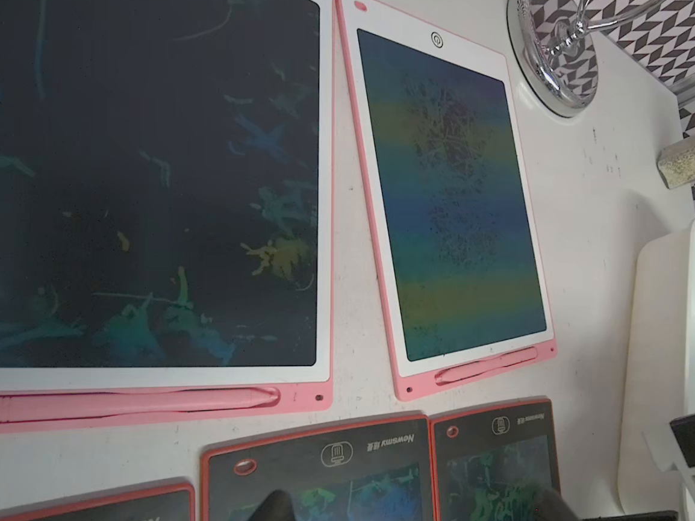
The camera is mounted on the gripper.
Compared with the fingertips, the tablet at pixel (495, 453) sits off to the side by 8.6 centimetres to the right.
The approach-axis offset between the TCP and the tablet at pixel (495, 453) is 17.1 centimetres.
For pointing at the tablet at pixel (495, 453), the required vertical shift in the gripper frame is down.
